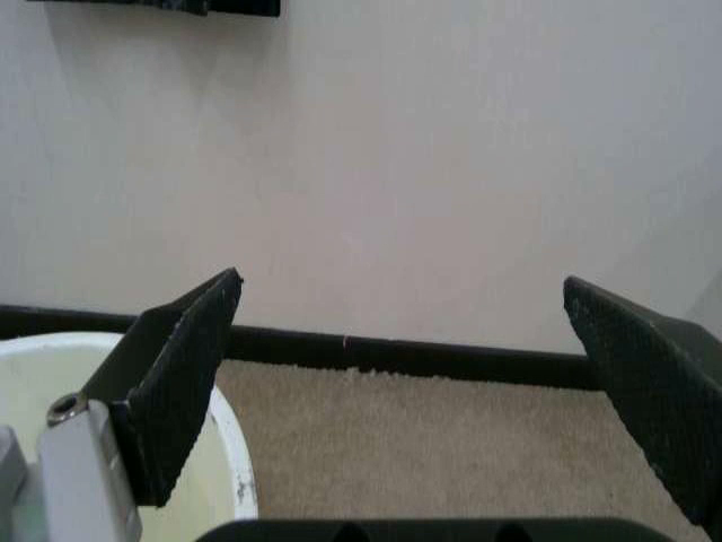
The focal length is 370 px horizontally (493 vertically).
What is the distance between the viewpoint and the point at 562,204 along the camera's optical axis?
0.530 meters

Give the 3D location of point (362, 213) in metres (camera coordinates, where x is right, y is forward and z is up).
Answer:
(0.008, 0.543, 0.066)

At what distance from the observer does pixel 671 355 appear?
80 millimetres

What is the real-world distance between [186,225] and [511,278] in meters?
0.507

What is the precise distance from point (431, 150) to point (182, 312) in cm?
46.4

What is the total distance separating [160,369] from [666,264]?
0.713 m

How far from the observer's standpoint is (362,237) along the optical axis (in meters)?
0.557

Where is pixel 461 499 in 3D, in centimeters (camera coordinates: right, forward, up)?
(13.8, 47.9, -22.3)

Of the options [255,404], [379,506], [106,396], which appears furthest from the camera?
[255,404]

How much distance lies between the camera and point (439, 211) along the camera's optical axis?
539 millimetres

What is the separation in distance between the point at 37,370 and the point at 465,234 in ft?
1.624

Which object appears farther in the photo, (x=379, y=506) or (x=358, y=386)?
(x=358, y=386)

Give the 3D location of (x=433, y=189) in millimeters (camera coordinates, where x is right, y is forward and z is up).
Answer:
(110, 527, 91)

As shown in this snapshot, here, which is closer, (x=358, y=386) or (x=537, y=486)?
(x=537, y=486)

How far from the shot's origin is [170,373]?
77 millimetres

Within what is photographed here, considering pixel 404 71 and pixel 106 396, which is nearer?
pixel 106 396

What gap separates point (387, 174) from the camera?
20.50 inches

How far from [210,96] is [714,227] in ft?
2.424

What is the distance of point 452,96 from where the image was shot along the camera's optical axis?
0.480 metres

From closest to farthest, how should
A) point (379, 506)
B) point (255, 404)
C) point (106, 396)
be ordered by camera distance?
1. point (106, 396)
2. point (379, 506)
3. point (255, 404)

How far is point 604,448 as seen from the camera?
55.1 centimetres

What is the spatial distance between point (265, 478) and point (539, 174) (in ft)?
1.611

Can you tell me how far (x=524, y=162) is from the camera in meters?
0.510
